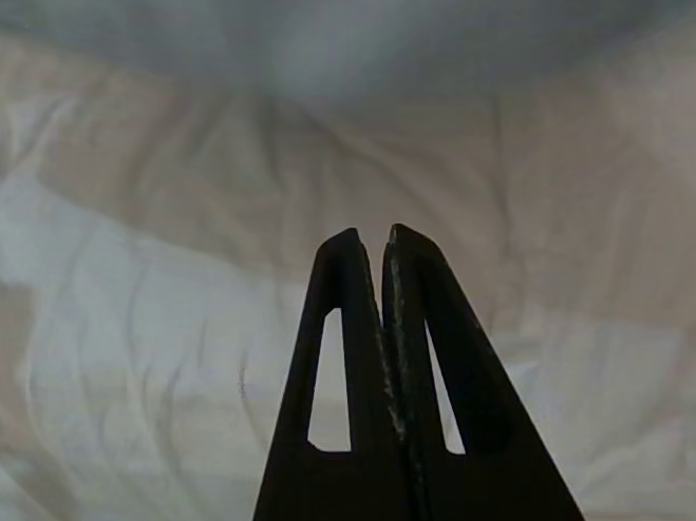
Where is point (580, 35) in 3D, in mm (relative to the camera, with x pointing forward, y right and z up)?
(380, 127, 123)

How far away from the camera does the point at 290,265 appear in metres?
0.34

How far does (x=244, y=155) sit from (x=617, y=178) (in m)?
0.21

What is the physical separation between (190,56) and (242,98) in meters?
0.07

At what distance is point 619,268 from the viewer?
27.4cm

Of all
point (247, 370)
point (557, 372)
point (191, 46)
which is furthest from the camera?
point (191, 46)

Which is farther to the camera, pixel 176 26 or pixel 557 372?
pixel 176 26

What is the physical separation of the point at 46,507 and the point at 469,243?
0.846 ft

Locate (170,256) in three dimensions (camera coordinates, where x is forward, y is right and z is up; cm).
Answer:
(35.0, -9.1, 0.2)

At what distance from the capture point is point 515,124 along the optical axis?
1.278ft

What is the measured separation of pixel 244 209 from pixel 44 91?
19.5cm

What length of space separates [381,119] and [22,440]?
0.899ft

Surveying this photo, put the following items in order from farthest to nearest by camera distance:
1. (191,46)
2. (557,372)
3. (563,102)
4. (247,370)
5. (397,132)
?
(191,46) > (397,132) > (563,102) > (247,370) > (557,372)

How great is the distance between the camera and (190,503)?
1.064 ft

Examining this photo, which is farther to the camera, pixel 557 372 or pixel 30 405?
pixel 30 405

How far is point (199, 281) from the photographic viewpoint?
0.34 meters

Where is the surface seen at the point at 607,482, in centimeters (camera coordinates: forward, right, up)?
(24.4, 9.2, -8.0)

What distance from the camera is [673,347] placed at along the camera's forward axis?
0.25 m

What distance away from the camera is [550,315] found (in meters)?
0.28

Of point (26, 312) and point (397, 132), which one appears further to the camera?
point (397, 132)

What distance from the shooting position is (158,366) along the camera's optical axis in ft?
1.07

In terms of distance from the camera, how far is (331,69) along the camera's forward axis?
487mm

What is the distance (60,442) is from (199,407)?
7.6cm
